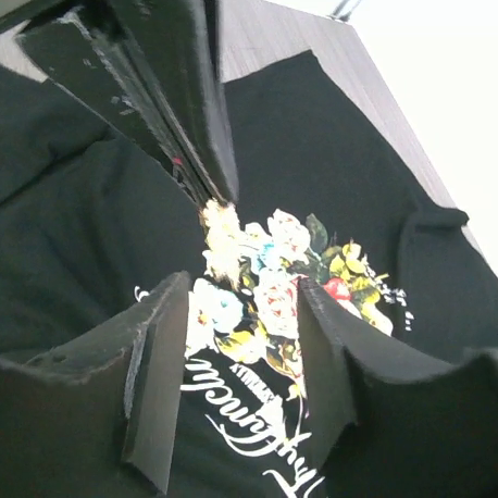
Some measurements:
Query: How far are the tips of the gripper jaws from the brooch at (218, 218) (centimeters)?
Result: 2.8 cm.
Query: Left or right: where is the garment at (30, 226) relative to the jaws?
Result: Left.
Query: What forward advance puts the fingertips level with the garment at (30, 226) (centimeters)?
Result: 11.5 cm.
